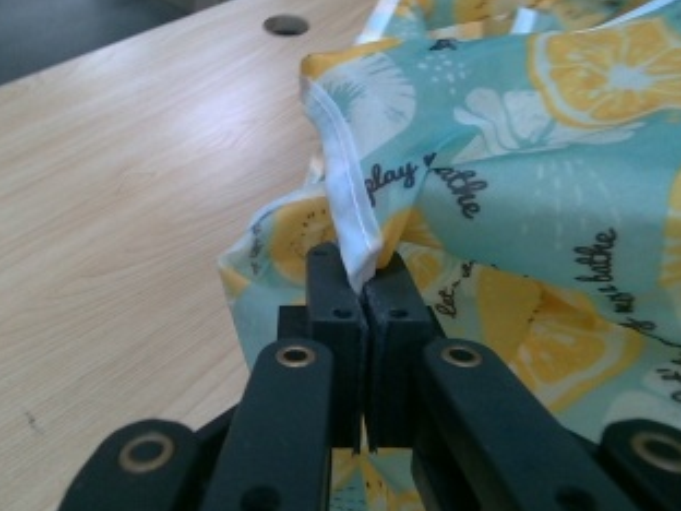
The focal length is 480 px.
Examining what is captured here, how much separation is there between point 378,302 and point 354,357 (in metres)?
0.011

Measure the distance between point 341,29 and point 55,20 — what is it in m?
1.580

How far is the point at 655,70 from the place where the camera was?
106 mm

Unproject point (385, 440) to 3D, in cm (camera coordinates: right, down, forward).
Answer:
(0.8, 3.2, 8.2)

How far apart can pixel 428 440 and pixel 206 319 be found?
218 millimetres

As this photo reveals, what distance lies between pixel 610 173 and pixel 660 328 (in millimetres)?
35

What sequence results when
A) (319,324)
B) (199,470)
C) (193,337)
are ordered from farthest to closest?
(193,337) → (319,324) → (199,470)

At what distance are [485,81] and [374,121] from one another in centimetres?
2.7

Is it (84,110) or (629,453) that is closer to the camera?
(629,453)

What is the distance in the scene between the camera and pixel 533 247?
0.098 m

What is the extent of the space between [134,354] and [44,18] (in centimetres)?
184.4

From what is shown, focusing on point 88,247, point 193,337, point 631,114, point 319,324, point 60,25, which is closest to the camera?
point 319,324

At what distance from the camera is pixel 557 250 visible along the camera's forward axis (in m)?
0.097

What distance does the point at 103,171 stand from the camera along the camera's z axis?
13.33 inches

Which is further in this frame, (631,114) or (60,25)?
(60,25)

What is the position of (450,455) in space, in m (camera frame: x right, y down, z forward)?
(0.016, 0.029, 0.069)

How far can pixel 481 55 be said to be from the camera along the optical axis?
10.9 centimetres

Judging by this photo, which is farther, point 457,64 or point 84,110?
point 84,110

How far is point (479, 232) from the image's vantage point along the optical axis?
9.9 centimetres

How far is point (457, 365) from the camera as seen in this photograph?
2.79 inches

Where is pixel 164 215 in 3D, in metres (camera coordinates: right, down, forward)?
(-0.122, -0.028, 0.318)

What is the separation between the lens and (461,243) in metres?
0.103

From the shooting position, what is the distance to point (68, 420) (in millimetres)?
228
